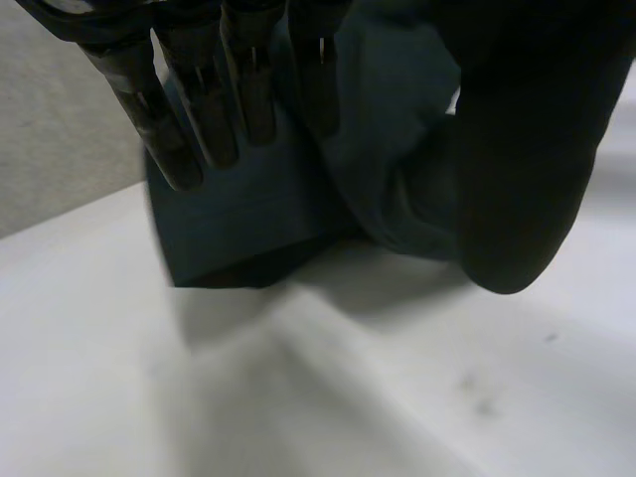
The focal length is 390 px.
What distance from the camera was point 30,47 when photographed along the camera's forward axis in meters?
0.559

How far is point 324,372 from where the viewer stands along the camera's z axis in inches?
12.01

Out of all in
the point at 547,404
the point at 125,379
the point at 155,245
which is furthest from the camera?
the point at 155,245

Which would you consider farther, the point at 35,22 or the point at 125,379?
the point at 35,22

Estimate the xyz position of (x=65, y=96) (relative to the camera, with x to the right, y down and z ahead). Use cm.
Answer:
(-39.3, -22.4, 59.8)

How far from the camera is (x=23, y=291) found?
0.470 m

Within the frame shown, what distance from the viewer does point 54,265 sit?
50.6cm

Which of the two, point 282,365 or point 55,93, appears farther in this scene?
point 55,93

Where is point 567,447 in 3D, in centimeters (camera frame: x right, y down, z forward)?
(14.6, 12.1, 22.7)

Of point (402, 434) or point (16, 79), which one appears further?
point (16, 79)

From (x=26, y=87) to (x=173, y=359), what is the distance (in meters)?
0.499

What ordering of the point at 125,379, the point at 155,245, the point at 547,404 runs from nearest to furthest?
1. the point at 547,404
2. the point at 125,379
3. the point at 155,245

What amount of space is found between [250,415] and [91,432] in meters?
0.128

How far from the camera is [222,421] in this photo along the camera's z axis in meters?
0.290

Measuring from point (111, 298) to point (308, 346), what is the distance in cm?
24.6

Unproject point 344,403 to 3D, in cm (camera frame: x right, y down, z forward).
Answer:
(1.8, 11.7, 28.1)

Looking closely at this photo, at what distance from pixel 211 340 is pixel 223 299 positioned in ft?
0.163

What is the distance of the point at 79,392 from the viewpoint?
33.4 cm

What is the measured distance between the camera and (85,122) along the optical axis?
24.54 inches

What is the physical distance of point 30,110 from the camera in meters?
0.579

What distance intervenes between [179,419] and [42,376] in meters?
0.160

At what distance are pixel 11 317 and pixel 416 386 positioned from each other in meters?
0.443

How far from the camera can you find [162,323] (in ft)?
1.259
